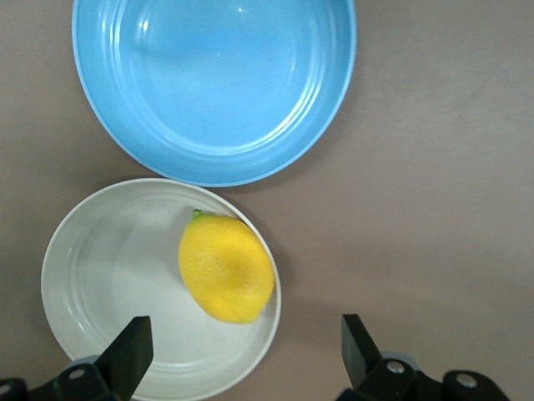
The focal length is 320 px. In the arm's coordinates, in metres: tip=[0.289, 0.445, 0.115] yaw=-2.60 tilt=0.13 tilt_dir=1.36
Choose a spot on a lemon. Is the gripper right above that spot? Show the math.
Lemon: at (225, 267)
Going straight down, the gripper lands at: (261, 265)
Error right in the image ≈ -0.023 m
Error up in the image ≈ 0.004 m
Image right, in the arm's axes = (cos(yaw), sin(yaw)) = (cos(-2.60), sin(-2.60)) = (-0.857, -0.516)
Image up, in the arm's axes = (-sin(yaw), cos(yaw)) = (0.516, -0.857)
Move = error right * image right + error up * image up = -0.023 * (-0.857, -0.516) + 0.004 * (0.516, -0.857) = (0.022, 0.008) m
Goal = tip + move = (0.289, 0.445) + (0.022, 0.008) = (0.311, 0.453) m
Length of the move = sqrt(0.022^2 + 0.008^2) = 0.023 m
Lined up (within 0.02 m)? 0.023 >= 0.02, so no
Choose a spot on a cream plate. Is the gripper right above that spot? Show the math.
Cream plate: at (108, 267)
Going straight down, the gripper lands at: (261, 265)
Error right in the image ≈ -0.132 m
Error up in the image ≈ -0.016 m
Image right, in the arm's axes = (cos(yaw), sin(yaw)) = (cos(-2.60), sin(-2.60)) = (-0.857, -0.516)
Image up, in the arm's axes = (-sin(yaw), cos(yaw)) = (0.516, -0.857)
Move = error right * image right + error up * image up = -0.132 * (-0.857, -0.516) + (-0.016) * (0.516, -0.857) = (0.105, 0.082) m
Goal = tip + move = (0.289, 0.445) + (0.105, 0.082) = (0.394, 0.527) m
Length of the move = sqrt(0.105^2 + 0.082^2) = 0.133 m
Lined up (within 0.02 m)? 0.133 >= 0.02, so no
